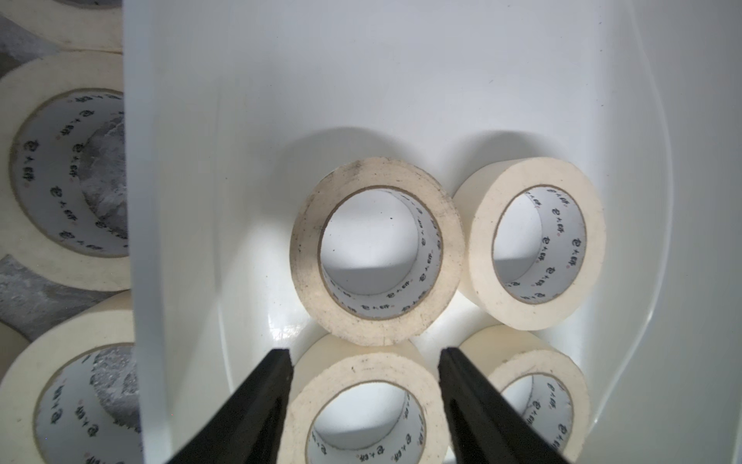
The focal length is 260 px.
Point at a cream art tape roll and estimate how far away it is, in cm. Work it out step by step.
Pixel: (531, 302)
Edge pixels: (526, 159), (537, 329)
Span in pixels = sqrt((537 - 526)^2 + (329 - 159)^2) = 170 px
True span: about 11.5 cm
Distance = focal length * true span / span in pixels = 260 * 11.5 / 170 = 17.6 cm
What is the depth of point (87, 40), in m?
0.126
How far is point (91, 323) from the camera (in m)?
0.135
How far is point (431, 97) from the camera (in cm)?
19.5
